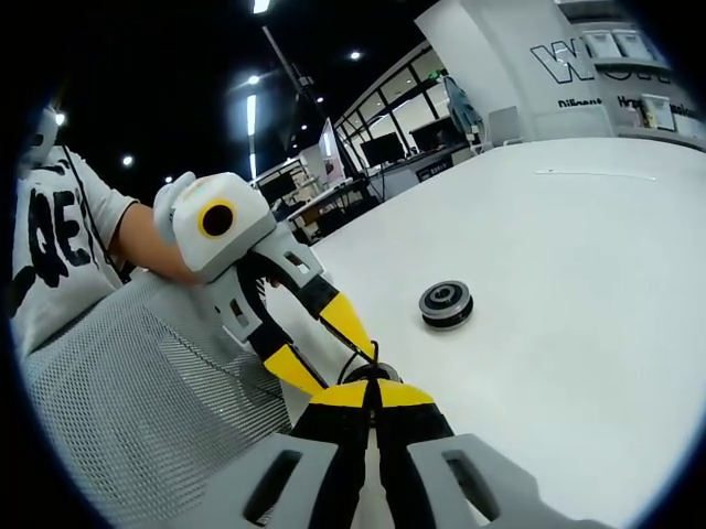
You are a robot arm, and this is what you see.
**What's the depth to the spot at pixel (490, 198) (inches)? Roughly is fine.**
14in

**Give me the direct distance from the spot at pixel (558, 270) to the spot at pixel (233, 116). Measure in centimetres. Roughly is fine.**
381cm

